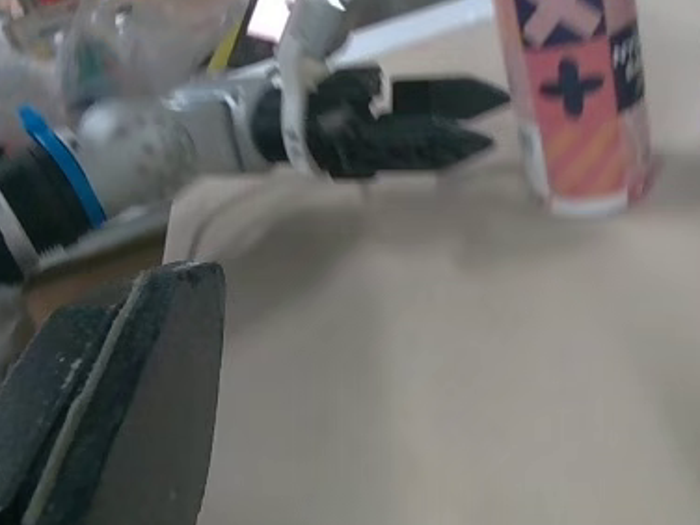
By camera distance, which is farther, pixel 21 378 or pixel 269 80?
pixel 269 80

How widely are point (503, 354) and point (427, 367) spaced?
32 mm

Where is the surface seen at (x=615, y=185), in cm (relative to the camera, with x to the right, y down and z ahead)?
(13.1, -3.8, 34.8)

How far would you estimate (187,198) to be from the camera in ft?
1.691

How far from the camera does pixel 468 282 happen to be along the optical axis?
1.124 feet

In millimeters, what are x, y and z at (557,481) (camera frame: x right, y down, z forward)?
(68, 72, 239)

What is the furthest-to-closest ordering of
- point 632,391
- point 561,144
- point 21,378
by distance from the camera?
1. point 561,144
2. point 632,391
3. point 21,378

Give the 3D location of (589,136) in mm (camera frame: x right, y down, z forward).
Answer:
(114, -60, 335)

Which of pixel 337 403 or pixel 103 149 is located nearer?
pixel 337 403

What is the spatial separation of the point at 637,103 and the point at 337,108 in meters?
0.159

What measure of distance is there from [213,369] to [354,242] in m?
0.309

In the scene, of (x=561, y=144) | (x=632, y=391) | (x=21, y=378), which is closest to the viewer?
(x=21, y=378)

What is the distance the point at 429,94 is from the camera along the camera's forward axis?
1.395 feet

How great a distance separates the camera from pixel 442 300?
338 mm

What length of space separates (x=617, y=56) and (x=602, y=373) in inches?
5.70

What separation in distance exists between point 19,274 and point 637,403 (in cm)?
31.8

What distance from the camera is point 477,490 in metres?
0.246

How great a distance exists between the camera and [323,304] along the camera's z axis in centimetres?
36.4

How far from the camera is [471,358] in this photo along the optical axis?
0.300 meters

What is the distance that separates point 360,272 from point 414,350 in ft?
0.245

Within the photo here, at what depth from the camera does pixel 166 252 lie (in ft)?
1.503

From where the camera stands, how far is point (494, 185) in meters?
0.407

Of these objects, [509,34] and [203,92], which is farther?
[203,92]
